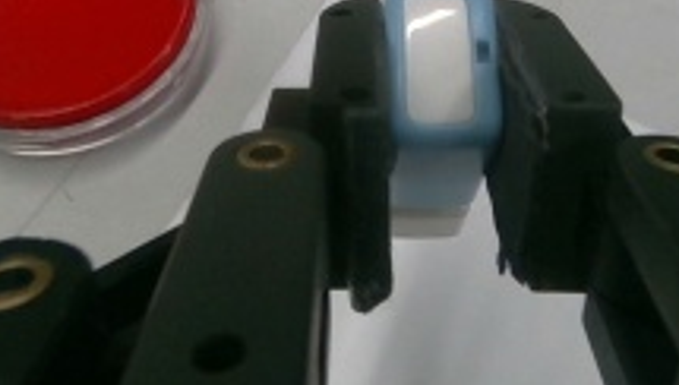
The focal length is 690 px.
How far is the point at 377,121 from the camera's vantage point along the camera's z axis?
8.4 cm

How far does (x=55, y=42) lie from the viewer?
0.594 ft

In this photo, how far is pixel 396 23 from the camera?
10.3cm

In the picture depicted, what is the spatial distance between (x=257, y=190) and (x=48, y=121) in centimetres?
11.6

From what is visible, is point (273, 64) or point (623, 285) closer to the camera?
point (623, 285)

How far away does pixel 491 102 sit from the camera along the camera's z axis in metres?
0.10

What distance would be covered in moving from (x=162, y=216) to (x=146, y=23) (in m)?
0.05

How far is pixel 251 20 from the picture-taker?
200 millimetres

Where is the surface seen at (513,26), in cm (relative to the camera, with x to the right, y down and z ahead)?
(2.6, -2.5, 10.0)

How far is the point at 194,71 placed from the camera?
19.2 cm

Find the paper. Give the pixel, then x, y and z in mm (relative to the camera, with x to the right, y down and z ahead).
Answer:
(459, 336), at (29, 35, 170)

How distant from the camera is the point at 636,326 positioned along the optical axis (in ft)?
0.26

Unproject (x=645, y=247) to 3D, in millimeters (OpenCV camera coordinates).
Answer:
(32, 6, 70)

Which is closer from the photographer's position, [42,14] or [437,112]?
[437,112]

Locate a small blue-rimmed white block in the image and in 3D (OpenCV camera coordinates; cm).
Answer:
(440,80), at (1.5, -1.6, 9.9)

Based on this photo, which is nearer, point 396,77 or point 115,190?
point 396,77

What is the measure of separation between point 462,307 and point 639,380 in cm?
9.7

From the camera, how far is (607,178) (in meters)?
0.09
